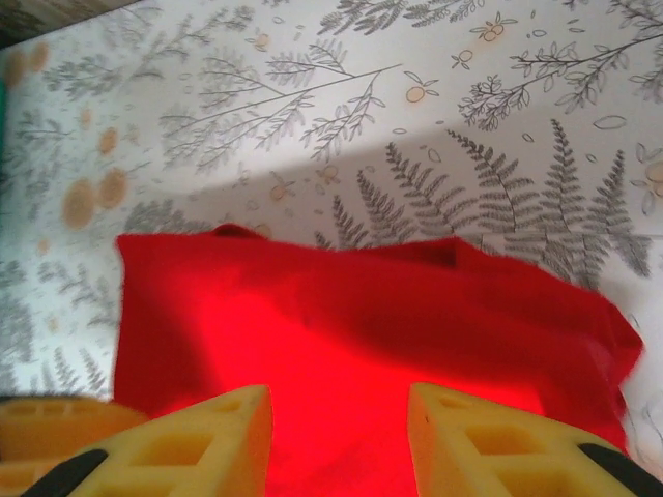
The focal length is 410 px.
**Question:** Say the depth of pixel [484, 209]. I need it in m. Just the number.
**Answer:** 0.177

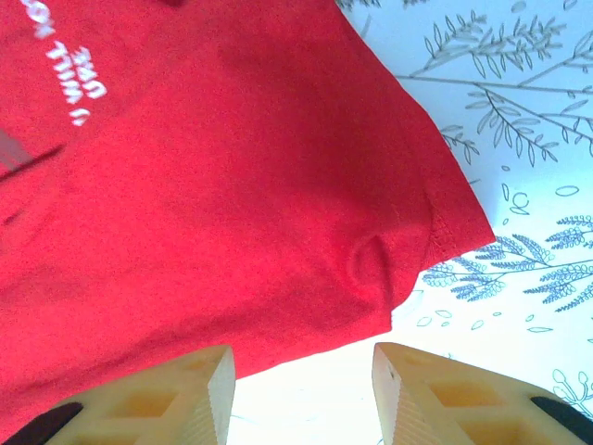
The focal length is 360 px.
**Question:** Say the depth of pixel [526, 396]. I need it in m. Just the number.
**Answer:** 0.063

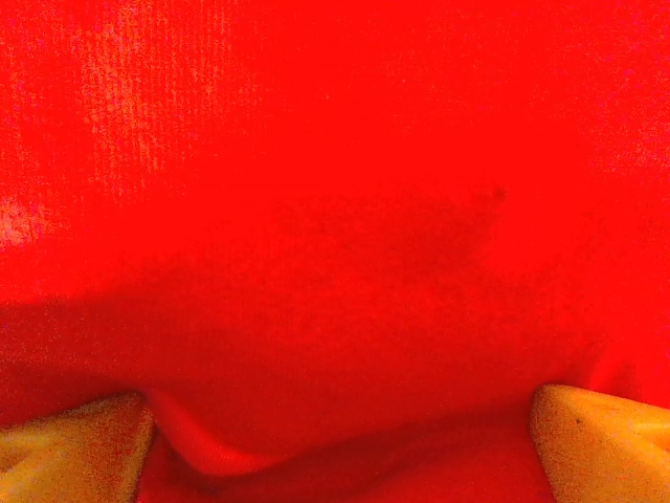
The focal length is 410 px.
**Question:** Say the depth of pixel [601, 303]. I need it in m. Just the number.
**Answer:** 0.087

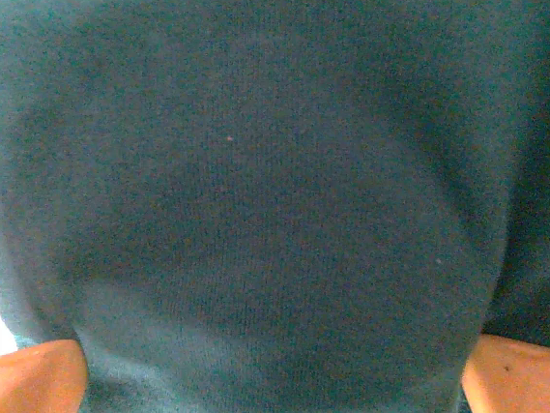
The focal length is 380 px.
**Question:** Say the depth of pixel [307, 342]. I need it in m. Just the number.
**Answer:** 0.087

